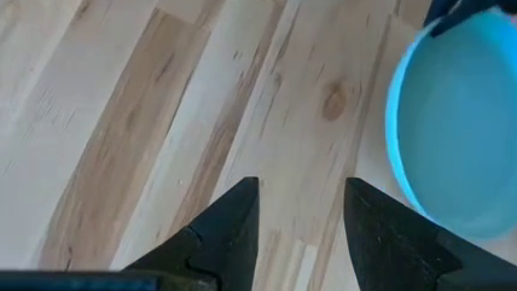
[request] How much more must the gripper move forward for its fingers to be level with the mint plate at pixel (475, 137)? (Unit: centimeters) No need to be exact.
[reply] 23 centimeters
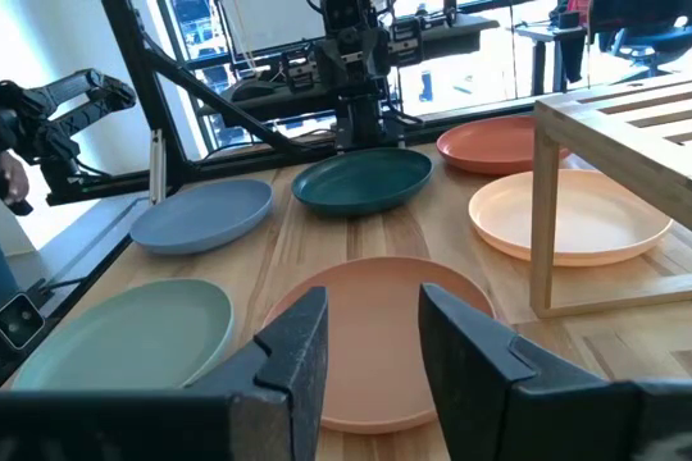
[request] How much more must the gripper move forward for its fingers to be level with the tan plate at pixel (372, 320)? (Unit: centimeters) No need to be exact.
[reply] 21 centimeters
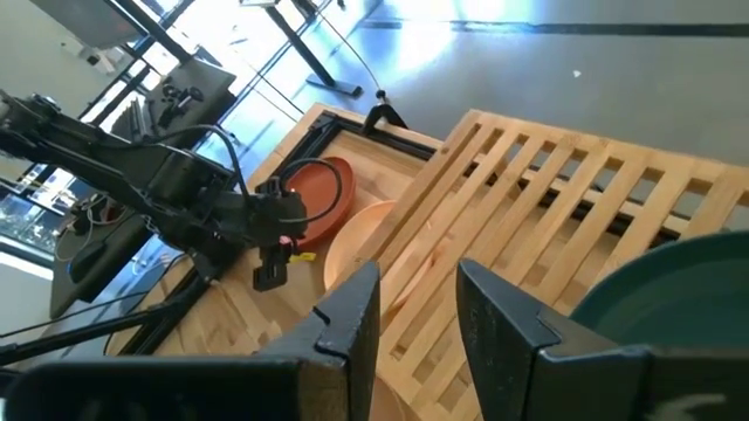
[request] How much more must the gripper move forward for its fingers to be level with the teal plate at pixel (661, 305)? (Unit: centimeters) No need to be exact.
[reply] 7 centimeters
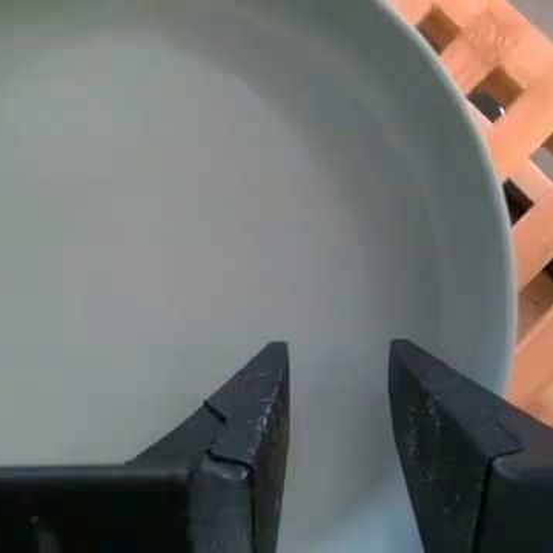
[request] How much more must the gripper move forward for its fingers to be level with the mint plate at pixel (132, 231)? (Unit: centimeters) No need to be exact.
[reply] 5 centimeters
